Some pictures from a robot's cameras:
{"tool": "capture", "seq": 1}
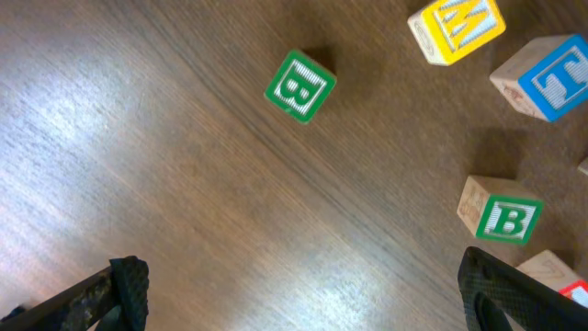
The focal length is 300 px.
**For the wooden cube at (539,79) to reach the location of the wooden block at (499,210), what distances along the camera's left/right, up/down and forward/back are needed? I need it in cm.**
left by 0.2, down by 6.9 and forward by 2.6

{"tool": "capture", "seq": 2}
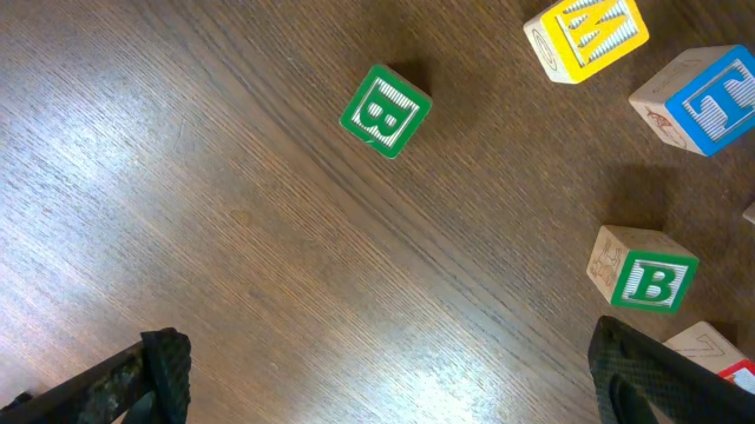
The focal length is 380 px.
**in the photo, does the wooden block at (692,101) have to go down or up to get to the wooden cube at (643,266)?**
down

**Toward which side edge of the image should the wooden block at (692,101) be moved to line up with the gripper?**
left

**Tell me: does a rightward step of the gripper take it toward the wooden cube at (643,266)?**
yes

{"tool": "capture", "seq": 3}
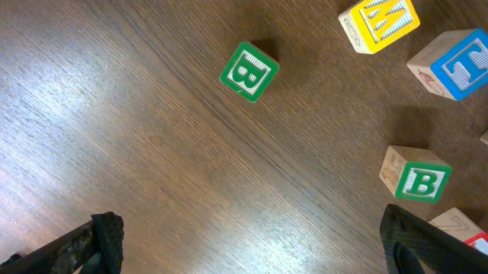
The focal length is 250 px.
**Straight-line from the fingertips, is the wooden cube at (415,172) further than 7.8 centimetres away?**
yes

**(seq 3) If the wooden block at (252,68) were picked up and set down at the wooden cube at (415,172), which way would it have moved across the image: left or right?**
right

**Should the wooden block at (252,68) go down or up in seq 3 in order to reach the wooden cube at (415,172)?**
down

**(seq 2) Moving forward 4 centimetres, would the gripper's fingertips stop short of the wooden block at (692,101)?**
yes

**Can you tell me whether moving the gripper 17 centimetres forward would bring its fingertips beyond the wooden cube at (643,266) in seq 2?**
yes

